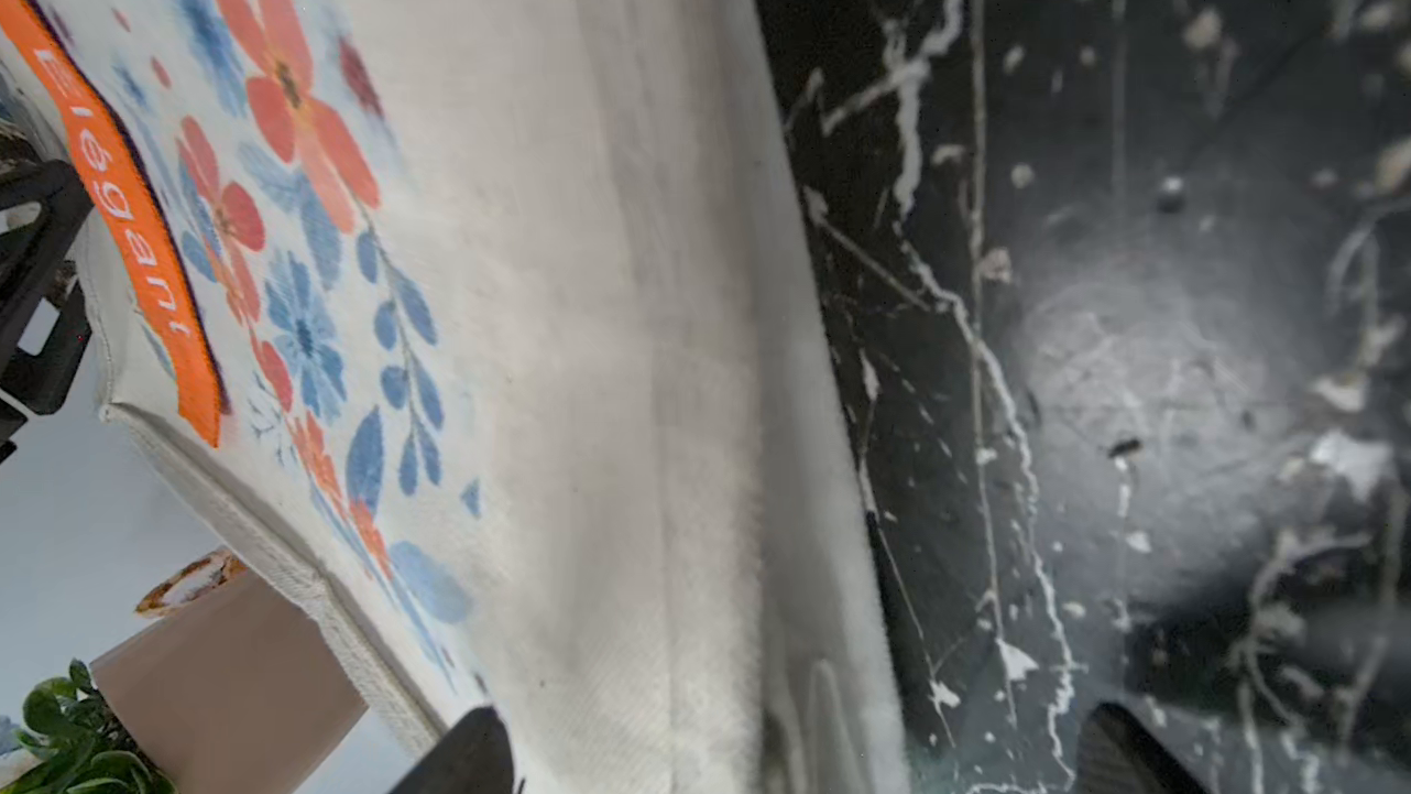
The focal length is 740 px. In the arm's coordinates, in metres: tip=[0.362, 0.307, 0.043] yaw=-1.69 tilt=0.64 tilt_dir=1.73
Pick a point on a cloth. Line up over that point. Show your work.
Cloth: pixel (334, 39)
Spot straight below the gripper: (915, 573)
Gap right in the picture ~ -0.087 m
Gap up in the picture ~ 0.066 m
Picture right, in the arm's axes = (cos(yaw), sin(yaw)) = (cos(-1.69), sin(-1.69)) = (-0.119, -0.993)
Picture up, in the arm's axes = (-sin(yaw), cos(yaw)) = (0.993, -0.119)
Move = gap right * picture right + gap up * picture up = -0.087 * (-0.119, -0.993) + 0.066 * (0.993, -0.119) = (0.076, 0.079) m
Goal = tip + move = (0.362, 0.307) + (0.076, 0.079) = (0.438, 0.386) m
Distance to move = sqrt(0.076**2 + 0.079**2) = 0.110 m
Already lined up (within 0.02 m)? 0.110 >= 0.02, so no
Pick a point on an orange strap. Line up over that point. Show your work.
Orange strap: pixel (98, 134)
Spot straight below the gripper: (915, 573)
Gap right in the picture ~ -0.256 m
Gap up in the picture ~ 0.012 m
Picture right, in the arm's axes = (cos(yaw), sin(yaw)) = (cos(-1.69), sin(-1.69)) = (-0.119, -0.993)
Picture up, in the arm's axes = (-sin(yaw), cos(yaw)) = (0.993, -0.119)
Move = gap right * picture right + gap up * picture up = -0.256 * (-0.119, -0.993) + 0.012 * (0.993, -0.119) = (0.042, 0.253) m
Goal = tip + move = (0.362, 0.307) + (0.042, 0.253) = (0.404, 0.560) m
Distance to move = sqrt(0.042**2 + 0.253**2) = 0.256 m
Already lined up (within 0.02 m)? 0.256 >= 0.02, so no
